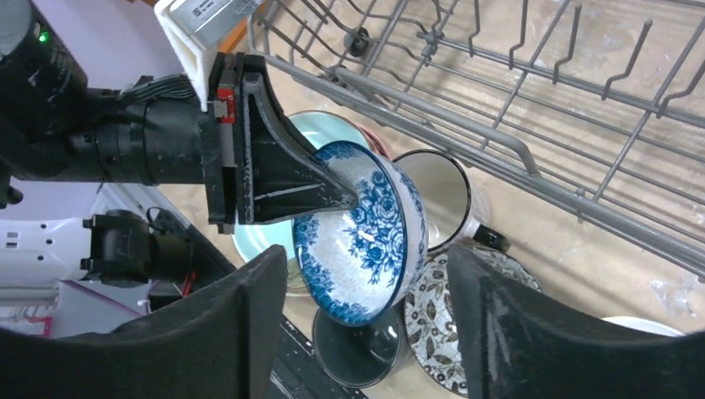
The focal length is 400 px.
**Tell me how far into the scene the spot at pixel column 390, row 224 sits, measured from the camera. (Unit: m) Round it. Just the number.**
0.28

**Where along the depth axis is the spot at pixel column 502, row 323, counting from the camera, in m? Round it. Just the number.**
0.09

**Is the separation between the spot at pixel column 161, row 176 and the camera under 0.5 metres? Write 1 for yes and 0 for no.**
1

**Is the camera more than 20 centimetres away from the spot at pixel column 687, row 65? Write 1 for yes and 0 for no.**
1

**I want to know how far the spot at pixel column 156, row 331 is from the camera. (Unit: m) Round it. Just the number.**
0.07

